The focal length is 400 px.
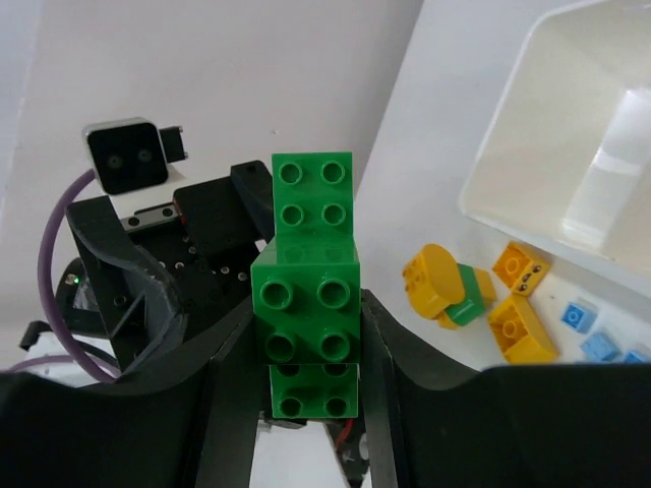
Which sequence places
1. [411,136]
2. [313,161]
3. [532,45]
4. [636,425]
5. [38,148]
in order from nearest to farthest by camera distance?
[636,425] < [313,161] < [532,45] < [411,136] < [38,148]

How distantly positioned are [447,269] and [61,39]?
0.652 m

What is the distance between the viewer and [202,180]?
726 mm

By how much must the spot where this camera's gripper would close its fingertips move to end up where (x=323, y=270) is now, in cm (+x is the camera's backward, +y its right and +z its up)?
(3.0, 0.4, 1.2)

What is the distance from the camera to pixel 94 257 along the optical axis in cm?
21.4

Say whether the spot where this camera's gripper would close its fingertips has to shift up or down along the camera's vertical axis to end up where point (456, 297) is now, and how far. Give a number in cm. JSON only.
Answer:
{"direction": "down", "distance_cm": 2.3}

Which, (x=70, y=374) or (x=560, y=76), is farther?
(x=70, y=374)

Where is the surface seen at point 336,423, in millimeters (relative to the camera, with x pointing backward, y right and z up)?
(-587, 13, -259)

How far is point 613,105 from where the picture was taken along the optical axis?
0.291 meters

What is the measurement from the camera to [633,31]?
23.2 cm

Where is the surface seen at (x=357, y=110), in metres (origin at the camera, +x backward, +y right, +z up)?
(-0.766, 0.057, 0.261)

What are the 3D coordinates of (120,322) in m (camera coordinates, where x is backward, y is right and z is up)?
(-0.197, -0.102, -0.038)

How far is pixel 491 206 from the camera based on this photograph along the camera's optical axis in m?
0.299

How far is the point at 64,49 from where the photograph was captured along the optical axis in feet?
1.973

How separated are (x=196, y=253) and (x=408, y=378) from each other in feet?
0.641

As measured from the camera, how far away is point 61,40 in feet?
1.958

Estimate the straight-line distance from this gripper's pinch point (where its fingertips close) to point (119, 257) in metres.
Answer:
0.094

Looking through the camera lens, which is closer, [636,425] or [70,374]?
[636,425]

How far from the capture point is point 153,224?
24.2 centimetres

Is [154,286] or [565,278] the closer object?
[154,286]

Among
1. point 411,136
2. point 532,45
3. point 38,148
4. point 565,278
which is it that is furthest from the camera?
point 38,148

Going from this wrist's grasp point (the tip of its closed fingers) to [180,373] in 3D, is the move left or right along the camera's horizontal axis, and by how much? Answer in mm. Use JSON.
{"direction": "left", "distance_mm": 23}

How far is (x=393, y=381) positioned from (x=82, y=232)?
193 mm

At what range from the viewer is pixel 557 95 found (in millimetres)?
280

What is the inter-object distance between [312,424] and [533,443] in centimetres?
69.5

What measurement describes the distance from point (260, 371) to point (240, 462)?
31 mm

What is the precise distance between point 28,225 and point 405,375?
2.568 feet
